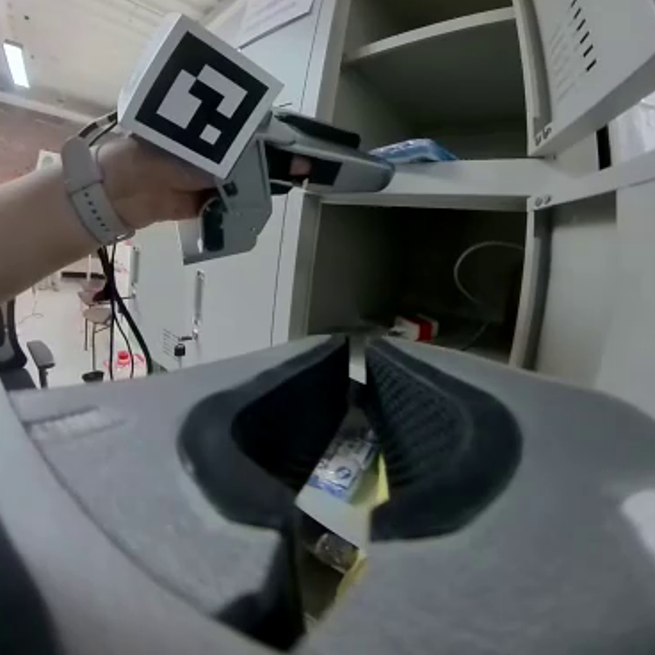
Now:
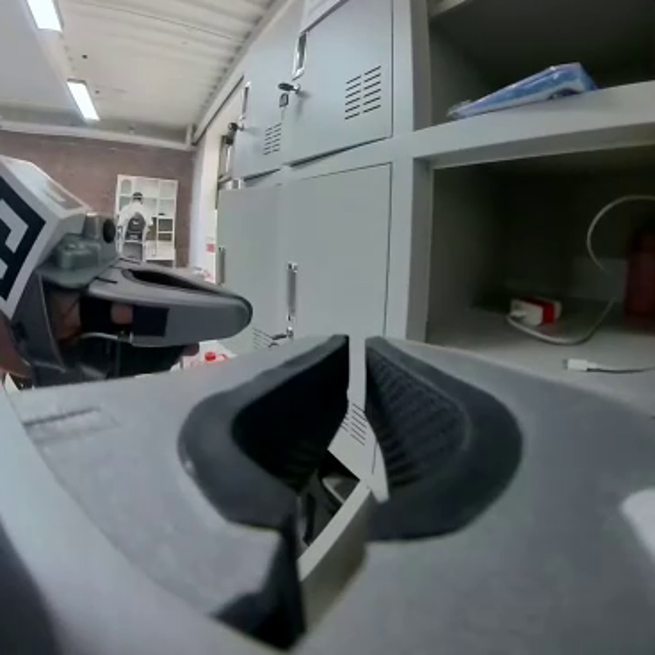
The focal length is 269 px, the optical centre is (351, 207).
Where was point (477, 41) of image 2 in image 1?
[390, 85]
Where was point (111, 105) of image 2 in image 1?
[43, 74]
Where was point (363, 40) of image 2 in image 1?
[283, 73]
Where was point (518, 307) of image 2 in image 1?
[400, 323]
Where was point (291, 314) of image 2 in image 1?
[196, 318]
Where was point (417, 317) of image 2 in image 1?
[298, 330]
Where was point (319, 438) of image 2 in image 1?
on the gripper
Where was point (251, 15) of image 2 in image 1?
[203, 4]
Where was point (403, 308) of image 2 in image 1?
[286, 322]
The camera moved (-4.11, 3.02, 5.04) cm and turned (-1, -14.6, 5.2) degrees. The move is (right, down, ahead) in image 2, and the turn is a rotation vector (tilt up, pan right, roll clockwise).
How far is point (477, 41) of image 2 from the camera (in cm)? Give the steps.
Same point in image 1: (390, 85)
Lens distortion: too large to triangulate
Estimated depth ≈ 37.1 cm
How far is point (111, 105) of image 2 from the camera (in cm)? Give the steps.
Same point in image 1: (43, 74)
Lens distortion: too large to triangulate
Estimated depth ≈ 321.4 cm
